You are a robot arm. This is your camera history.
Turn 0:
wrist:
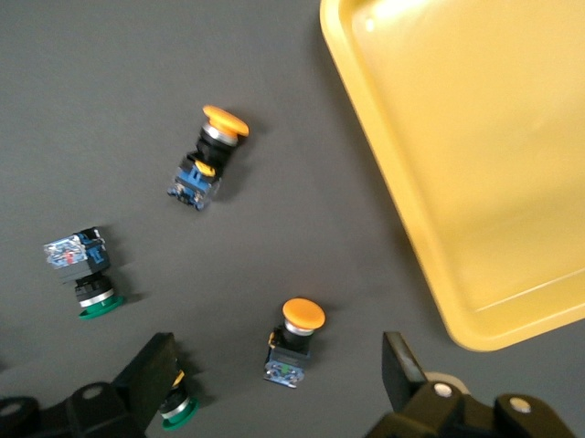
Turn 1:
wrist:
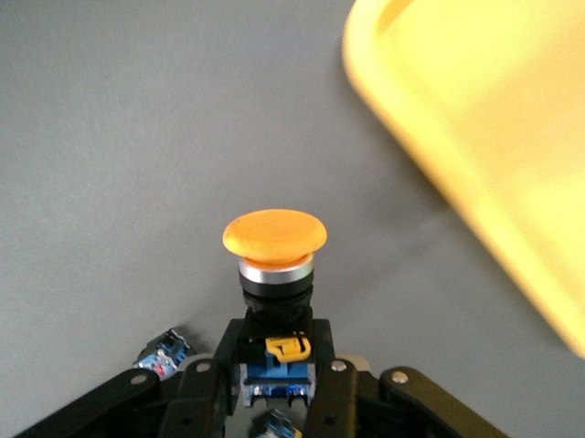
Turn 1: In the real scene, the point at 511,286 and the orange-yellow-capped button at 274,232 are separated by 24.2 centimetres, point to point.
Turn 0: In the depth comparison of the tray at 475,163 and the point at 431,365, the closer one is the tray at 475,163.
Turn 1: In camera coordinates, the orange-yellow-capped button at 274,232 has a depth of 13.2 centimetres.
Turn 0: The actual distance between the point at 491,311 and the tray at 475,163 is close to 13.9 centimetres.
